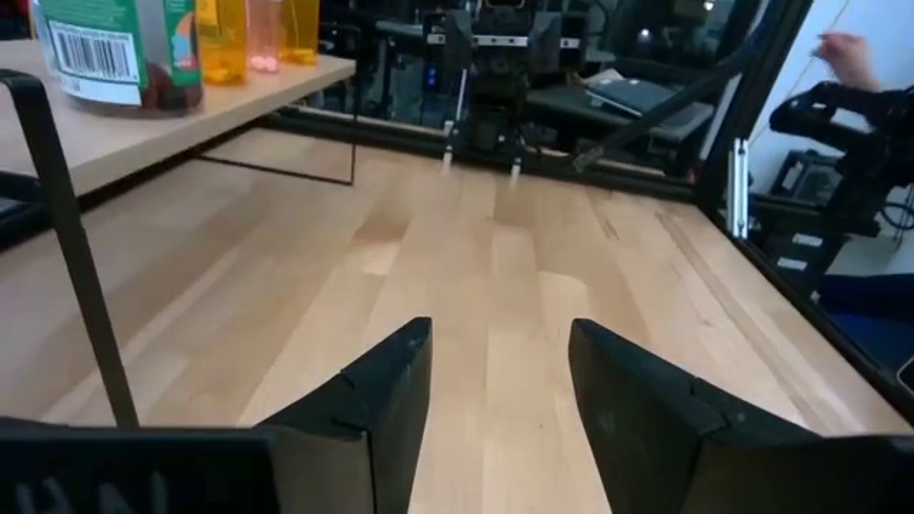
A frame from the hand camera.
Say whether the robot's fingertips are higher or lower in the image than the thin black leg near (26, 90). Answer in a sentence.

The robot's fingertips are lower in the image.

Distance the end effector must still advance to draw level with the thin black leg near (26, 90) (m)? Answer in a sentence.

Counting only the direction the gripper points, the thin black leg near (26, 90) is ahead of the jaw tips by 0.061 metres.

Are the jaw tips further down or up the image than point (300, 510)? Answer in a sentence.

The jaw tips are further up in the image.

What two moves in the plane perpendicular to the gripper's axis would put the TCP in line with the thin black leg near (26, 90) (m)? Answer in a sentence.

Aligning the claw with the thin black leg near (26, 90) in the tool frame takes 0.151 metres left and 0.057 metres up.

